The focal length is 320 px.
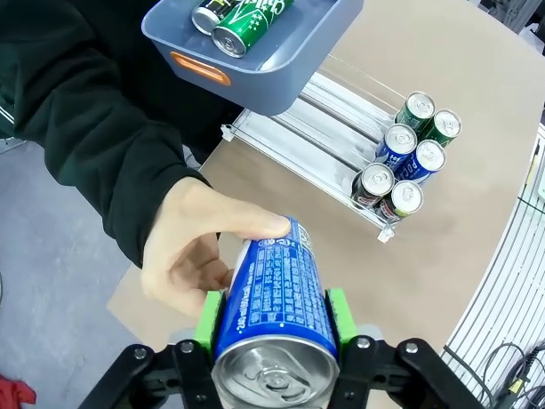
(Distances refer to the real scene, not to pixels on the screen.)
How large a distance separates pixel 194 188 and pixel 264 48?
23.5 centimetres

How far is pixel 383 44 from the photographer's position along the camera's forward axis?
0.652 metres

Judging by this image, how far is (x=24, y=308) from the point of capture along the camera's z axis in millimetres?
1482

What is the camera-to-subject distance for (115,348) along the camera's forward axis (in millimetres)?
1417

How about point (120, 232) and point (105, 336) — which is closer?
point (120, 232)

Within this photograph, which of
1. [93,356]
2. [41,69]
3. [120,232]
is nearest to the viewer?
[120,232]

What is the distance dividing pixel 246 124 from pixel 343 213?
260 mm

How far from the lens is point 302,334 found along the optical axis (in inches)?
3.89

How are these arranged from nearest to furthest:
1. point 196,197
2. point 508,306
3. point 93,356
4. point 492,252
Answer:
point 196,197, point 492,252, point 508,306, point 93,356

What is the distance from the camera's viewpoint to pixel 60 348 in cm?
142.1

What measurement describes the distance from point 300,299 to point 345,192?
0.485 meters

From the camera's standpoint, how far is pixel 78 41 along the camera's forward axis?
0.316 meters

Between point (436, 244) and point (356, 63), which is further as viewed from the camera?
point (356, 63)

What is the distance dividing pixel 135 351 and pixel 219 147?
1.875ft

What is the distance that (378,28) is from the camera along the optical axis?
0.663 metres

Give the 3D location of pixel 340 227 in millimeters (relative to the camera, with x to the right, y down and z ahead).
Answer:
(124, 42, 580)

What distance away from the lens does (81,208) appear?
159.3 cm

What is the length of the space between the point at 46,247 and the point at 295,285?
197.6 cm

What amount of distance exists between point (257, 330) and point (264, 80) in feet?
0.783

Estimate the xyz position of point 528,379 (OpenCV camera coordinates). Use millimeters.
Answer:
(668, 458, 547)

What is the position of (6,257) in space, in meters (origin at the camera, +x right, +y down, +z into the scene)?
(-1.750, 0.344, 1.563)

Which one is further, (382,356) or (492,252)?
(492,252)

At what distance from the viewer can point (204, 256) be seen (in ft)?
0.843
